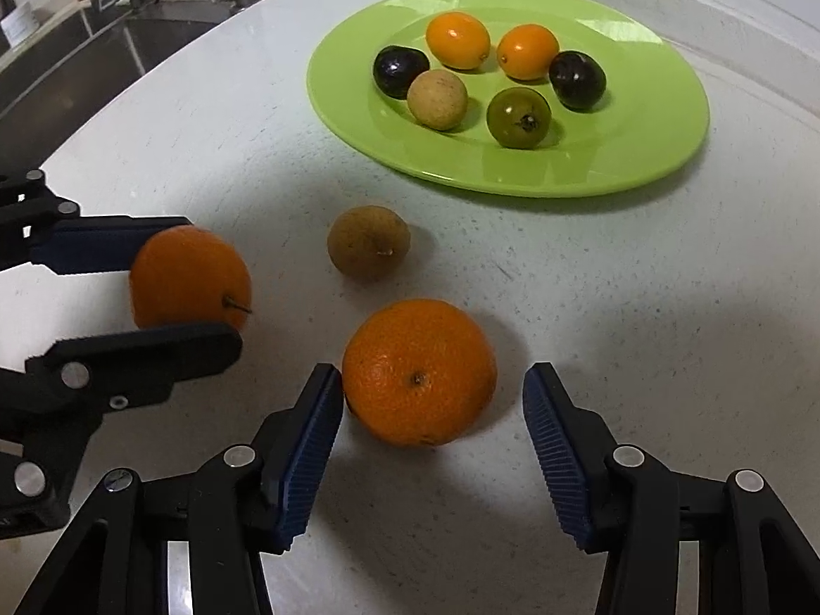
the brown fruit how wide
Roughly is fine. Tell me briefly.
Close to 3 cm.

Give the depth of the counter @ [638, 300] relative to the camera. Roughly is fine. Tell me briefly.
15 cm or so.

